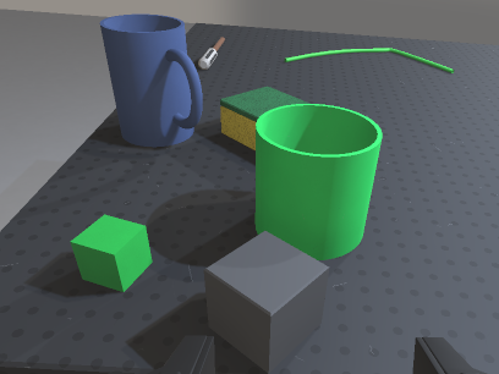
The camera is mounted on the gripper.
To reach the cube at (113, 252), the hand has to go left.
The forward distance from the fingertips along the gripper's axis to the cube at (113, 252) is 10 cm.
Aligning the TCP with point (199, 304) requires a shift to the left.
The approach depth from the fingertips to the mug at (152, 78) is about 25 cm.
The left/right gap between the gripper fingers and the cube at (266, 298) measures 2 cm left.
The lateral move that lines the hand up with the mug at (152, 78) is 13 cm left.
